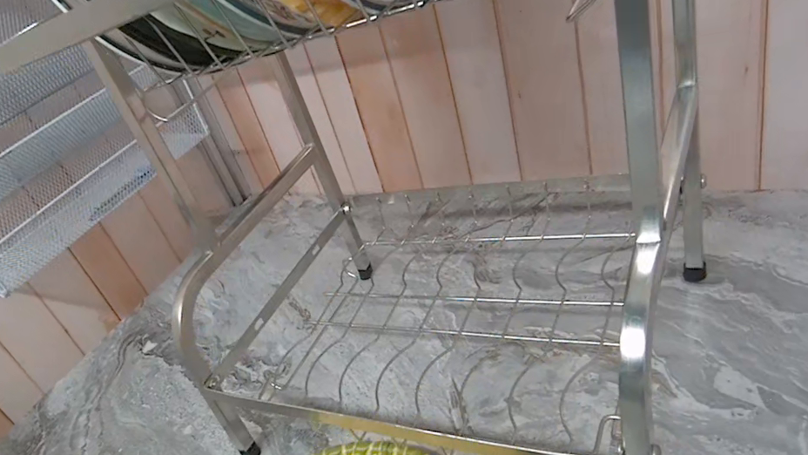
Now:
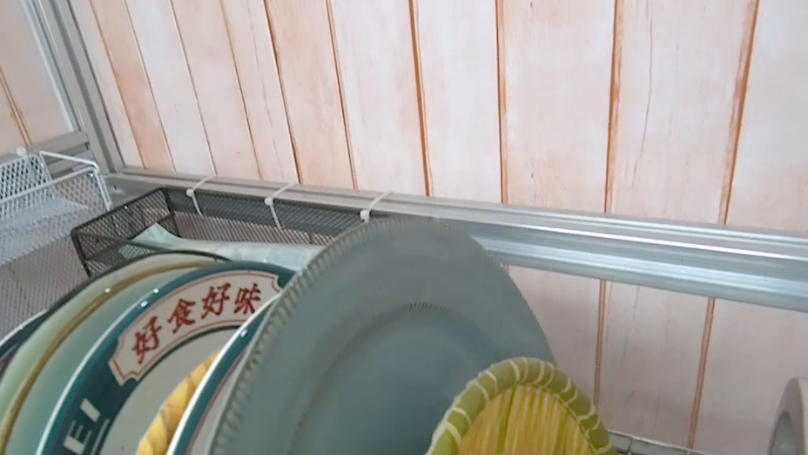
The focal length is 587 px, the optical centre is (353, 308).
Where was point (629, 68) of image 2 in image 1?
out of view
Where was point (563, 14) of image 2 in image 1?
out of view
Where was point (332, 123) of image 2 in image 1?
out of view
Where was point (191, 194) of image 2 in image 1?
out of view
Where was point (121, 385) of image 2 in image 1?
out of view
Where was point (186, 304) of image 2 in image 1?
out of view
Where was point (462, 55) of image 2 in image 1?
out of view
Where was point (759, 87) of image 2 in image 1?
out of view
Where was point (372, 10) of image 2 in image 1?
out of view
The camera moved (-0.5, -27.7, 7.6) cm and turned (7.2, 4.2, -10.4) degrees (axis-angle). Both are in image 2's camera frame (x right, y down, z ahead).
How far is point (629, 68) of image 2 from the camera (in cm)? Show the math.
In image 1: out of view, so can't triangulate
Depth ≈ 35.1 cm
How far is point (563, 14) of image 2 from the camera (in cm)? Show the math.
In image 1: out of view, so can't triangulate
Depth ≈ 36.1 cm
